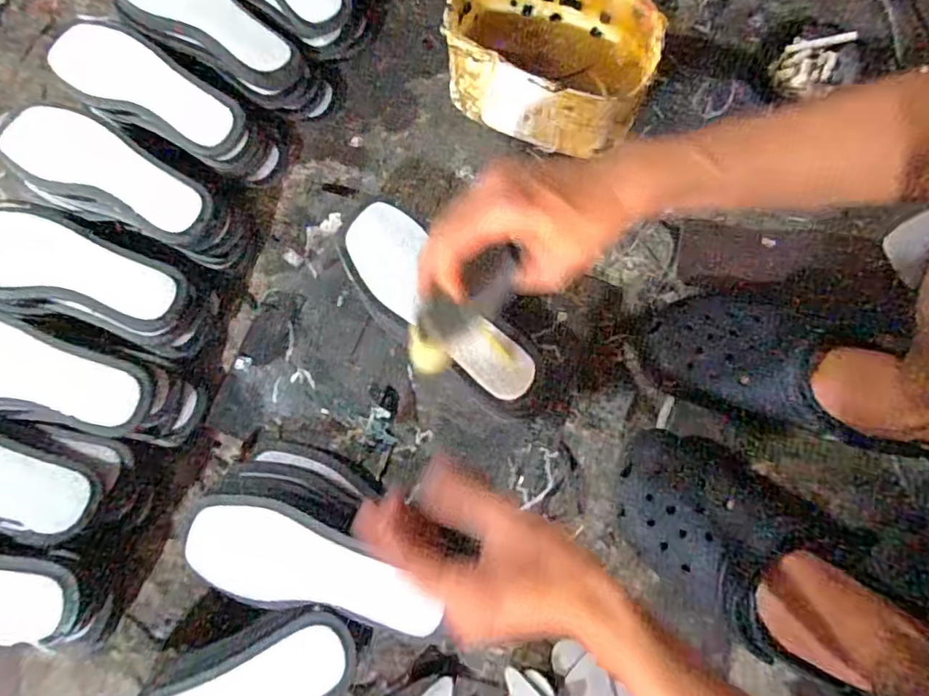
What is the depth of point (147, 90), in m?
0.569
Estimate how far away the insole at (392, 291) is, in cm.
51.2
